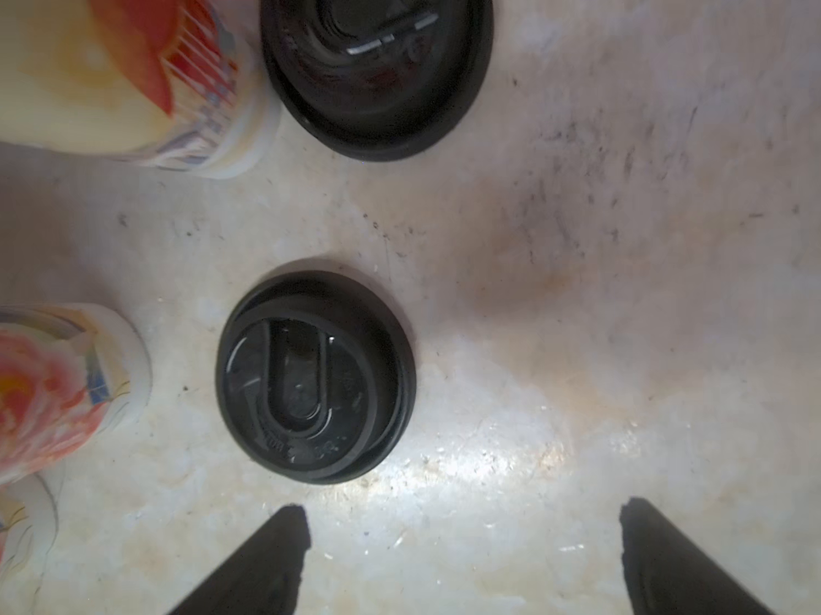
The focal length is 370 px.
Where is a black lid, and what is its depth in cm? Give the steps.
Position in the image: (315, 379)
Endpoints: (216, 377), (414, 377)
Span in the image = 414 − 216 = 198 px
Actual span ≈ 8.4 cm
Distance from the camera = focal length × actual span ÷ span in the image = 370 × 8.4 ÷ 198 = 15.7 cm
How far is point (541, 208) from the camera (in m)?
0.148
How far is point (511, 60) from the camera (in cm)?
14.2
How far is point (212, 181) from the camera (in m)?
0.163
